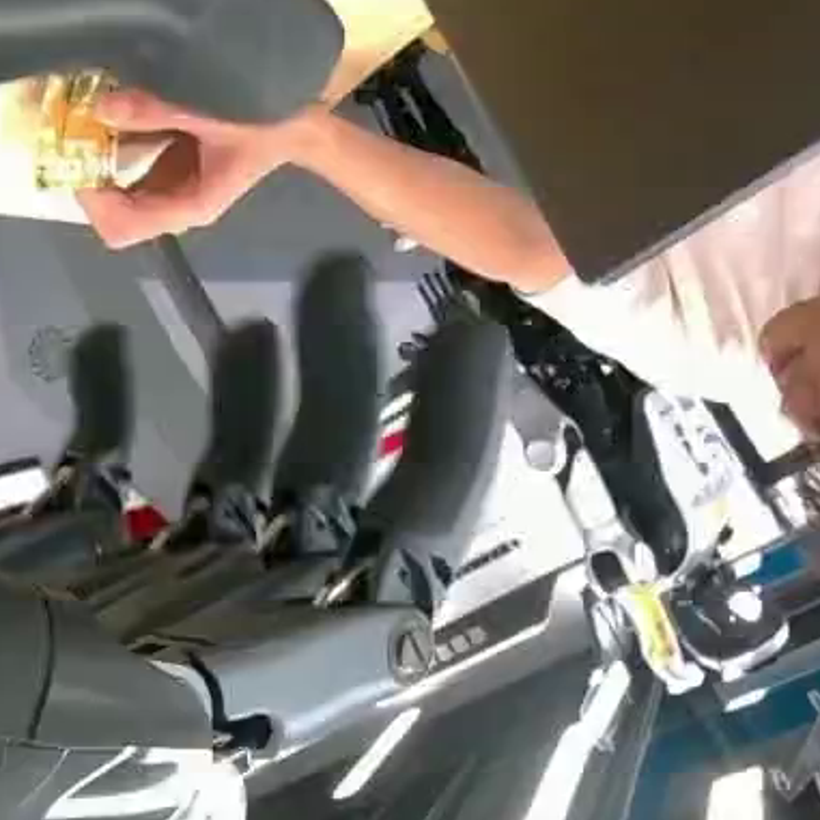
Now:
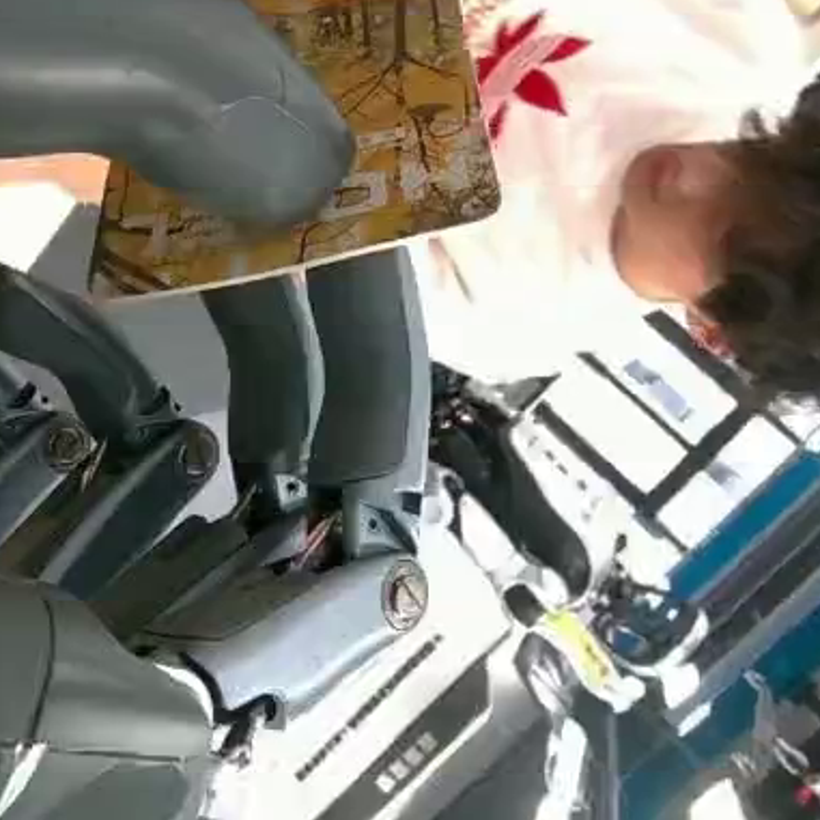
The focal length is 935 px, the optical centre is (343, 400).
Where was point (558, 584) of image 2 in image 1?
[649, 561]
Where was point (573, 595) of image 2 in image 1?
[660, 574]
